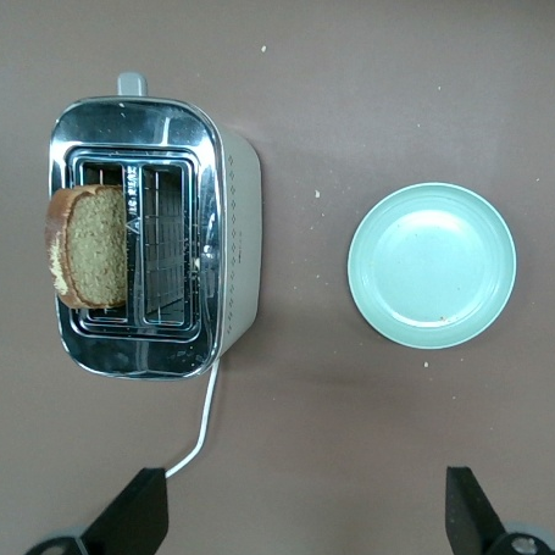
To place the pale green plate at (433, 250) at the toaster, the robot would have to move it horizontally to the left in the image.
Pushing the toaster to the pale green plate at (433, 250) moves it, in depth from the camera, farther
